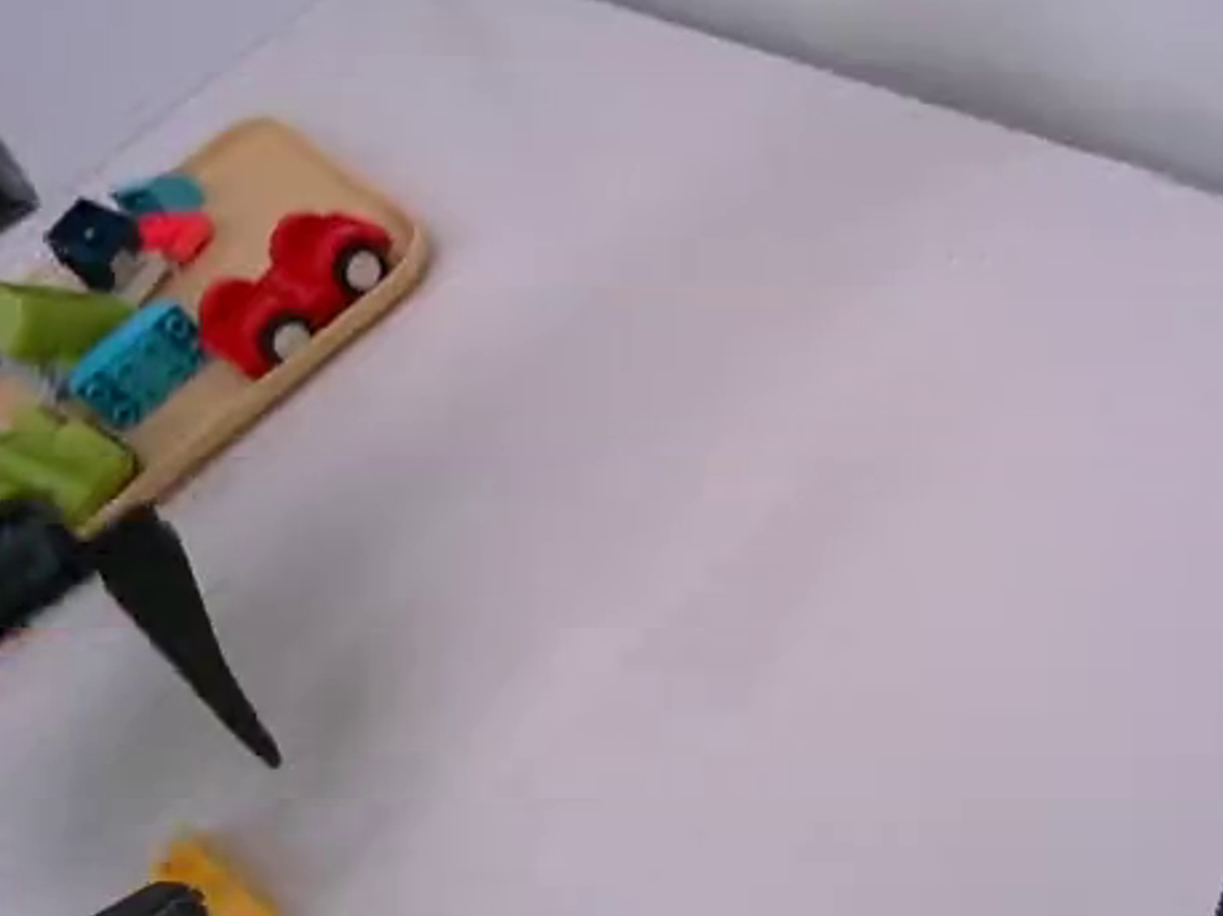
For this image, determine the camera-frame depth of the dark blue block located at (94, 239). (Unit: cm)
approx. 54.1 centimetres
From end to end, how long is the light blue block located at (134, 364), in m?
approx. 0.063 metres
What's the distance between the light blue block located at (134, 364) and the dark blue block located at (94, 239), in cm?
approx. 9.7 centimetres
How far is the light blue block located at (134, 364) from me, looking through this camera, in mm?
approx. 497 millimetres
